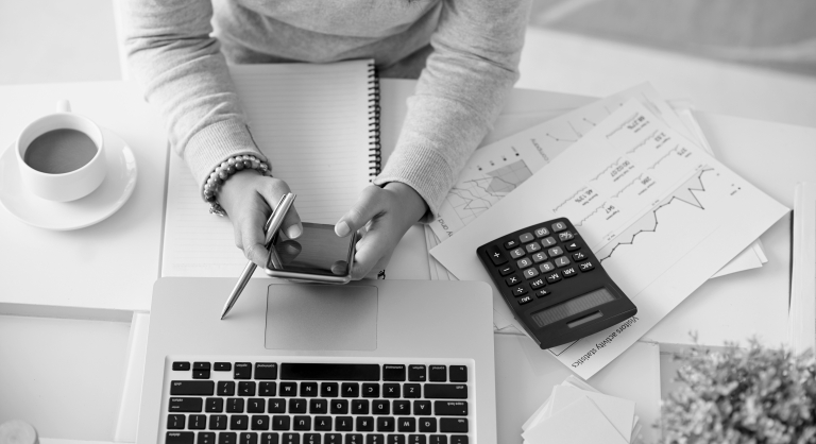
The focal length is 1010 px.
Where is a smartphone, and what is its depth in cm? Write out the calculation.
Position in the image: (312, 255)
Edges: (267, 259), (353, 253)
Size in the image = sqrt((353 - 267)^2 + (259 - 253)^2) = 86 px
Physical size: about 7.1 cm
Depth = focal length * physical size / size in the image = 1010 * 7.1 / 86 = 83.4 cm
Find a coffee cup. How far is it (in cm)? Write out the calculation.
Position in the image: (62, 155)
Edges: (61, 201), (62, 100)
Size in the image = sqrt((62 - 61)^2 + (201 - 100)^2) = 101 px
Physical size: about 8.8 cm
Depth = focal length * physical size / size in the image = 1010 * 8.8 / 101 = 88.0 cm
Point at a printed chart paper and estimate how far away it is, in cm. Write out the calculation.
Position in the image: (629, 221)
Edges: (431, 253), (785, 208)
Size in the image = sqrt((785 - 431)^2 + (253 - 208)^2) = 357 px
Physical size: about 33.0 cm
Depth = focal length * physical size / size in the image = 1010 * 33.0 / 357 = 93.4 cm
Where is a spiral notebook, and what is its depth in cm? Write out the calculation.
Position in the image: (298, 152)
Edges: (162, 271), (374, 71)
Size in the image = sqrt((374 - 162)^2 + (271 - 71)^2) = 291 px
Physical size: about 27.6 cm
Depth = focal length * physical size / size in the image = 1010 * 27.6 / 291 = 95.8 cm
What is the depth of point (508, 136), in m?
0.991
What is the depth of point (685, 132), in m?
0.990
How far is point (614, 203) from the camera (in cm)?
94.3
